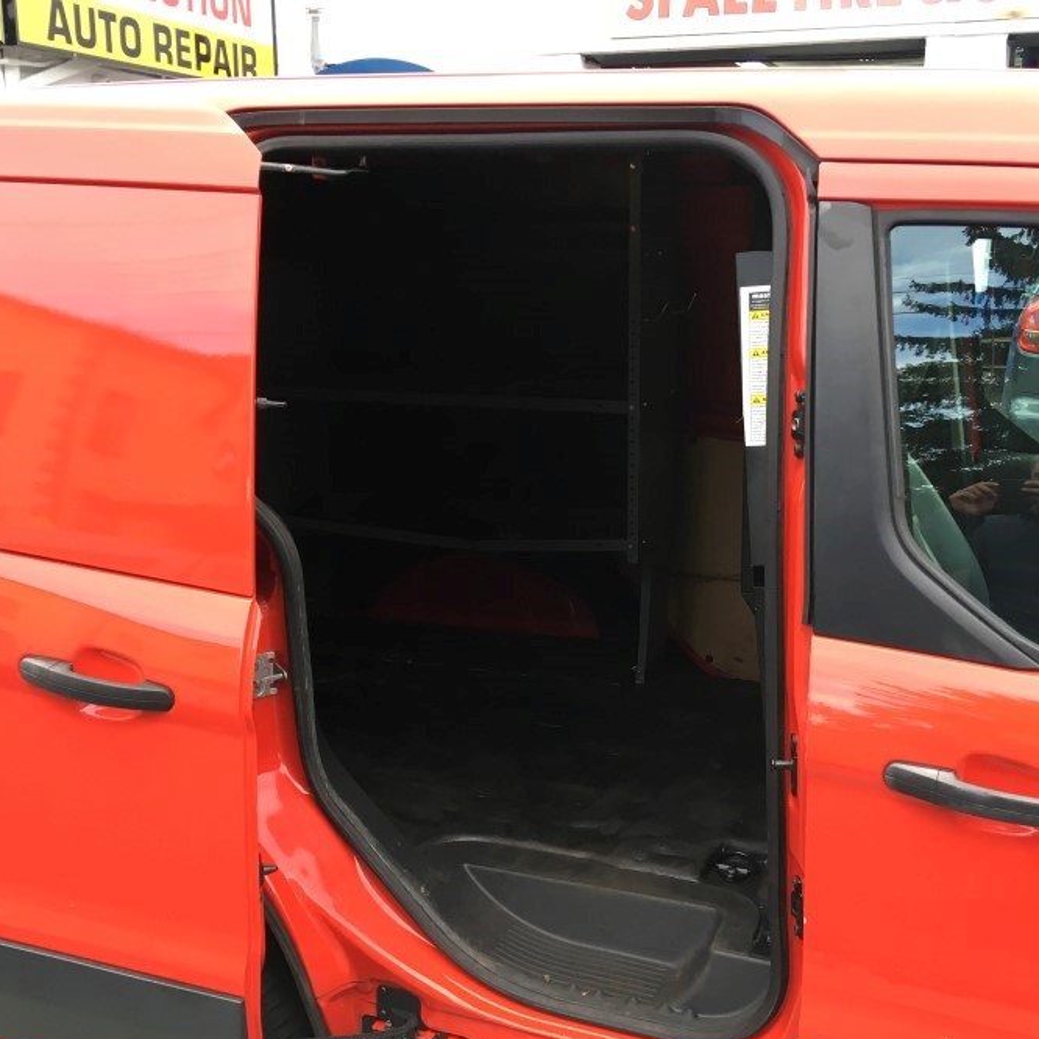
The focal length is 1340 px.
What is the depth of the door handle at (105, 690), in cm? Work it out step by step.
Opposite edges: (18, 670), (173, 706)
Real span ≈ 21.1 cm
Span in the image = √((173 - 18)² + (706 - 670)²) = 159 px
Depth = focal length × real span / span in the image = 1340 × 21.1 / 159 = 177.8 cm
